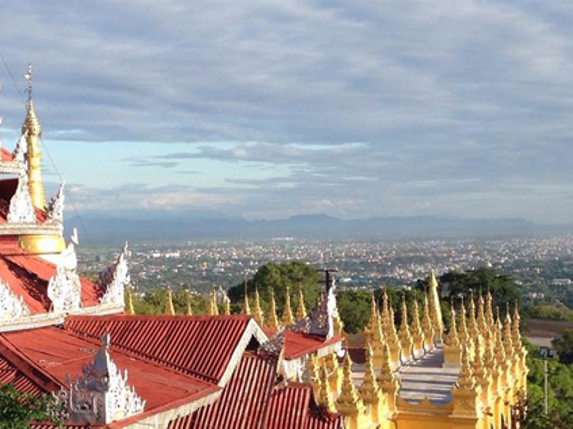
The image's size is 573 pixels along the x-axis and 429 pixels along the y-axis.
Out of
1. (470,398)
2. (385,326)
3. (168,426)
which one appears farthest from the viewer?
(385,326)

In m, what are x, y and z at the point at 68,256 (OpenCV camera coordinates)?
(-4.38, 0.85, 19.20)

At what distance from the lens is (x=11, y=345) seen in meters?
14.0

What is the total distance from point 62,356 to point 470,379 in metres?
7.60

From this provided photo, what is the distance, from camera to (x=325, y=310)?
23171 millimetres

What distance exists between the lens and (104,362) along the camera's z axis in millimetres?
12314

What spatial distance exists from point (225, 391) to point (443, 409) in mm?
4878

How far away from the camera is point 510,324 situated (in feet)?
84.1

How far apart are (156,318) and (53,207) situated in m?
3.77

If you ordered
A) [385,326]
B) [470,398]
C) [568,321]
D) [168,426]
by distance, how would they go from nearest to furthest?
1. [168,426]
2. [470,398]
3. [385,326]
4. [568,321]

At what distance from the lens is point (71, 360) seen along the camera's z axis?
14373 millimetres

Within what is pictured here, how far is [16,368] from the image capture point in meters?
13.2

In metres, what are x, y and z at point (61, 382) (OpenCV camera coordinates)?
(-3.01, 2.26, 12.77)

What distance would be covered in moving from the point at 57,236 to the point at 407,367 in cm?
1293

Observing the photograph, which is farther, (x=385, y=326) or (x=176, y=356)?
(x=385, y=326)

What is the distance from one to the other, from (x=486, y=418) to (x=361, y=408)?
404 cm

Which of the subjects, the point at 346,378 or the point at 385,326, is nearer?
the point at 346,378

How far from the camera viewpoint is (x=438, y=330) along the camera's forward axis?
33.6 metres

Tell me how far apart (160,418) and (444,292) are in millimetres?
58878

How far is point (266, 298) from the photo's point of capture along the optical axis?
51.9 m

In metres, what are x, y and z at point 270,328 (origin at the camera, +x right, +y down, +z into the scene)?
(-0.44, 2.87, 24.73)

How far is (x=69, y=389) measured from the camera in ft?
40.3
